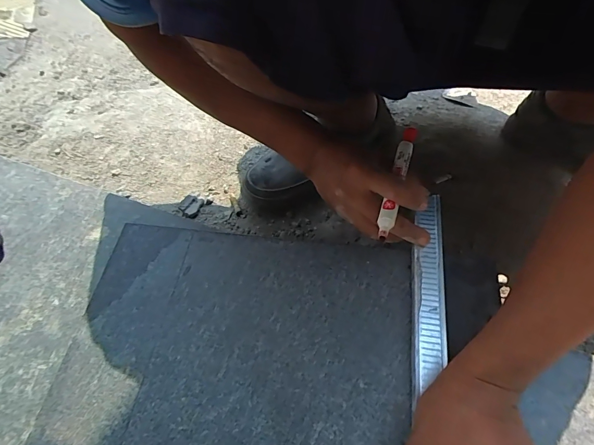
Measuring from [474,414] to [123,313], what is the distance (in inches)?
12.54

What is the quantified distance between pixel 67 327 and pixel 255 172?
284 millimetres

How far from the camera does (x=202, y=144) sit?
62.8 centimetres

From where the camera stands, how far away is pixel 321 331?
0.333 meters

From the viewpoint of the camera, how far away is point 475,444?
0.745 feet

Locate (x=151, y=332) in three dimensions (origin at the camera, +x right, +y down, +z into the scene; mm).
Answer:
(-139, 106, 348)

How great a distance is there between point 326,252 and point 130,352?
21.1cm

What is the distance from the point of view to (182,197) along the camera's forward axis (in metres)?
0.556

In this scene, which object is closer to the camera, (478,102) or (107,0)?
(107,0)

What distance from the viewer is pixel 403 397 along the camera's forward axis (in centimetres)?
29.9

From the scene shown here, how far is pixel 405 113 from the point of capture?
0.639m

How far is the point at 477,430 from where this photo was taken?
0.758ft

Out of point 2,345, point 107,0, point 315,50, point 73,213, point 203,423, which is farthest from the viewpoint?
point 73,213

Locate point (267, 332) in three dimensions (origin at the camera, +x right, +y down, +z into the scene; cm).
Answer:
(-2.7, 10.3, 33.8)

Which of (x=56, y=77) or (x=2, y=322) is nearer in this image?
(x=2, y=322)

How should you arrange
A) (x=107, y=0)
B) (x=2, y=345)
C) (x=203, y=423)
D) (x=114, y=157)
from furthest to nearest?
1. (x=114, y=157)
2. (x=2, y=345)
3. (x=203, y=423)
4. (x=107, y=0)

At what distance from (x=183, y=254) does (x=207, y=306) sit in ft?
0.219

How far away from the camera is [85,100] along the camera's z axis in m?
0.813

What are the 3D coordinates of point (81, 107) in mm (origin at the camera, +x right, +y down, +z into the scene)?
(-457, -243, 769)

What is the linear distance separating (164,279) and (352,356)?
204mm

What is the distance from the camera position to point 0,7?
107.8 cm

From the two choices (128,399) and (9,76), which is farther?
(9,76)

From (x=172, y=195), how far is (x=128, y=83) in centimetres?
45.7
